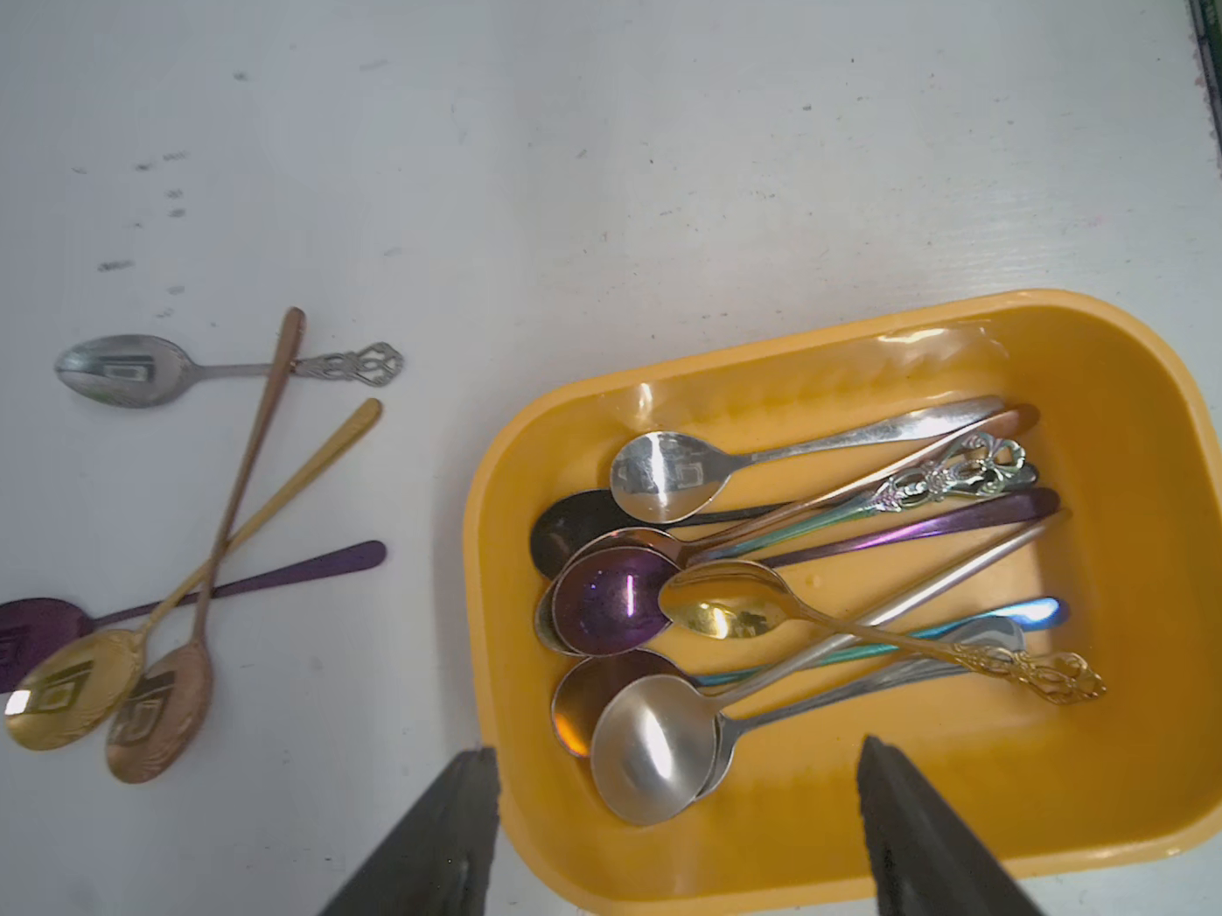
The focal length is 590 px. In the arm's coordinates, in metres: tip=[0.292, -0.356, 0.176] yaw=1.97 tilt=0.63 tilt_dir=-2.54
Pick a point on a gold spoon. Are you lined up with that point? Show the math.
Gold spoon: pixel (729, 616)
Spot straight below the gripper: (686, 613)
Gap right in the image ~ 0.017 m
Gap up in the image ~ -0.001 m
Image right, in the arm's axes = (cos(yaw), sin(yaw)) = (cos(1.97), sin(1.97)) = (-0.389, 0.921)
Image up, in the arm's axes = (-sin(yaw), cos(yaw)) = (-0.921, -0.389)
Move = gap right * image right + gap up * image up = 0.017 * (-0.389, 0.921) + (-0.001) * (-0.921, -0.389) = (-0.006, 0.016) m
Goal = tip + move = (0.292, -0.356) + (-0.006, 0.016) = (0.286, -0.340) m
Distance to move = sqrt((-0.006)**2 + 0.016**2) = 0.017 m
Lined up (within 0.02 m)? 0.017 < 0.02, so yes
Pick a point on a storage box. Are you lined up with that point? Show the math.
Storage box: pixel (1176, 374)
Spot straight below the gripper: (686, 613)
Gap right in the image ~ 0.156 m
Gap up in the image ~ 0.075 m
Image right, in the arm's axes = (cos(yaw), sin(yaw)) = (cos(1.97), sin(1.97)) = (-0.389, 0.921)
Image up, in the arm's axes = (-sin(yaw), cos(yaw)) = (-0.921, -0.389)
Move = gap right * image right + gap up * image up = 0.156 * (-0.389, 0.921) + 0.075 * (-0.921, -0.389) = (-0.130, 0.115) m
Goal = tip + move = (0.292, -0.356) + (-0.130, 0.115) = (0.162, -0.241) m
Distance to move = sqrt((-0.130)**2 + 0.115**2) = 0.174 m
Lined up (within 0.02 m)? 0.174 >= 0.02, so no
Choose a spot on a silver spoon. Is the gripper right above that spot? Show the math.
Silver spoon: pixel (121, 367)
Spot straight below the gripper: (686, 613)
Gap right in the image ~ -0.281 m
Gap up in the image ~ 0.105 m
Image right, in the arm's axes = (cos(yaw), sin(yaw)) = (cos(1.97), sin(1.97)) = (-0.389, 0.921)
Image up, in the arm's axes = (-sin(yaw), cos(yaw)) = (-0.921, -0.389)
Move = gap right * image right + gap up * image up = -0.281 * (-0.389, 0.921) + 0.105 * (-0.921, -0.389) = (0.013, -0.300) m
Goal = tip + move = (0.292, -0.356) + (0.013, -0.300) = (0.305, -0.656) m
Distance to move = sqrt(0.013**2 + (-0.300)**2) = 0.300 m
Lined up (within 0.02 m)? 0.300 >= 0.02, so no
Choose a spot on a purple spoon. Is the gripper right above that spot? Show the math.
Purple spoon: pixel (7, 644)
Spot straight below the gripper: (686, 613)
Gap right in the image ~ -0.324 m
Gap up in the image ~ -0.020 m
Image right, in the arm's axes = (cos(yaw), sin(yaw)) = (cos(1.97), sin(1.97)) = (-0.389, 0.921)
Image up, in the arm's axes = (-sin(yaw), cos(yaw)) = (-0.921, -0.389)
Move = gap right * image right + gap up * image up = -0.324 * (-0.389, 0.921) + (-0.020) * (-0.921, -0.389) = (0.144, -0.291) m
Goal = tip + move = (0.292, -0.356) + (0.144, -0.291) = (0.436, -0.647) m
Distance to move = sqrt(0.144**2 + (-0.291)**2) = 0.325 m
Lined up (within 0.02 m)? 0.325 >= 0.02, so no
